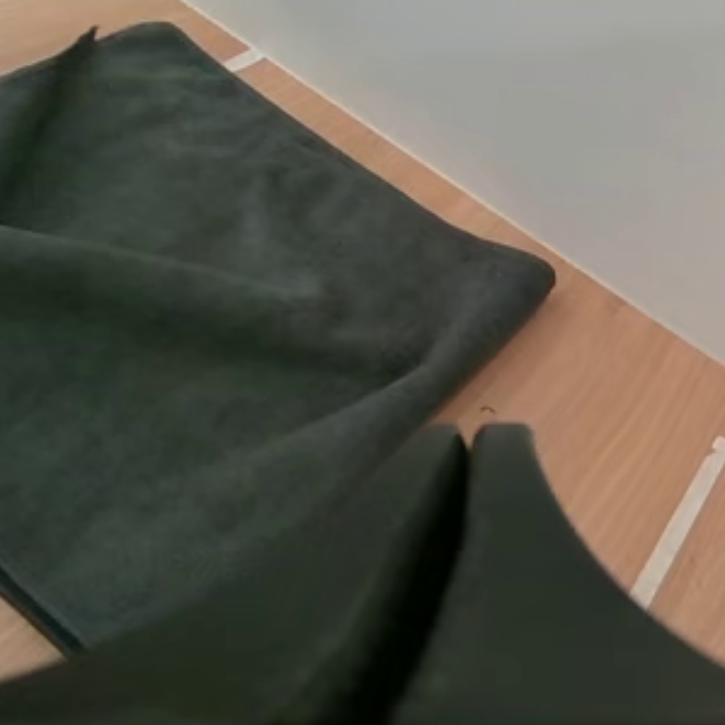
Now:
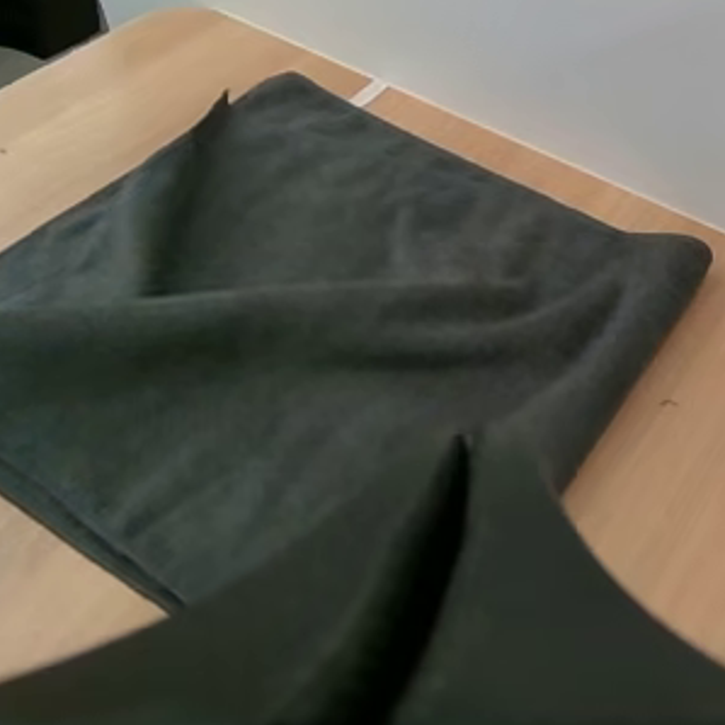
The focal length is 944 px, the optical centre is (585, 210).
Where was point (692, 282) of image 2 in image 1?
[535, 300]
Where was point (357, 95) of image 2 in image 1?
[231, 60]
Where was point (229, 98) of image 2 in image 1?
[96, 34]
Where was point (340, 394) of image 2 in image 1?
[168, 350]
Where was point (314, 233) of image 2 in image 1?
[165, 187]
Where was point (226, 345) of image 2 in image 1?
[56, 282]
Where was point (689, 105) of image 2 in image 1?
[561, 136]
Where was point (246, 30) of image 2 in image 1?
out of view
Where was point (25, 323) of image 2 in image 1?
out of view
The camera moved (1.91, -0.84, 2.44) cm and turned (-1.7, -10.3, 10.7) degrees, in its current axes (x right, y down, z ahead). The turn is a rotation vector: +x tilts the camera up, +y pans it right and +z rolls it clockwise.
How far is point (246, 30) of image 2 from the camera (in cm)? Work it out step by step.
Same point in image 1: out of view, so can't triangulate
Estimated depth ≈ 76.4 cm
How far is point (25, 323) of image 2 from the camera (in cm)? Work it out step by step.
Same point in image 1: out of view, so can't triangulate
Estimated depth ≈ 48.0 cm
